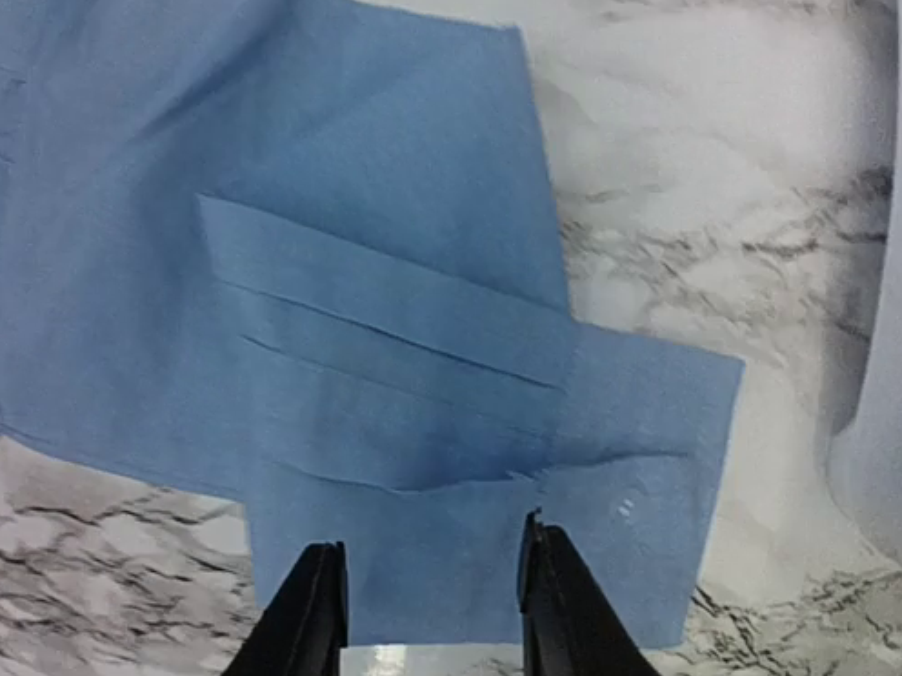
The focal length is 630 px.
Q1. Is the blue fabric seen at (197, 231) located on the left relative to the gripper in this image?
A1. yes

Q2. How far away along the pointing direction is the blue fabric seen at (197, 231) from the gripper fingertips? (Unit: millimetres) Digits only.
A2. 112

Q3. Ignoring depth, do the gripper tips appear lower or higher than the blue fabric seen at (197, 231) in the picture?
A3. lower

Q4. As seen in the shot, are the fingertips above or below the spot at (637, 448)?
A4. below

